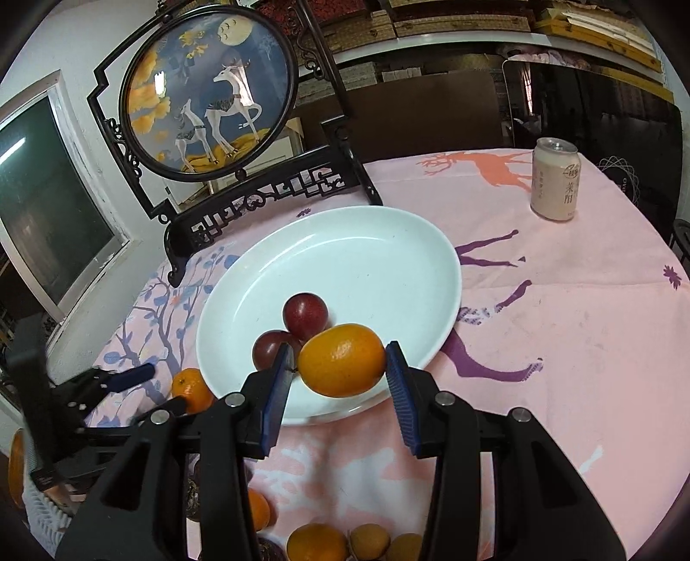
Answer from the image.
What's the range from the camera to the spot at (177, 216)? In cm, please. ~41.1 centimetres
Can you tell how far the spot at (536, 258) is from the camera? In cm, please. ~20.8 centimetres
Next, the distance between the spot at (536, 258) and the spot at (132, 257). In cm, please. ~146.4 centimetres
the spot at (127, 339) further from lens than the spot at (559, 319)
(Y/N) Y
Estimate the distance between the camera and the spot at (132, 257). In cm, please. ~100.7 centimetres
Say the depth of the spot at (317, 474). In cm, please. ~14.5 centimetres
Please give distance of the spot at (127, 339) from the spot at (255, 281). In cm, please. ~29.2 centimetres
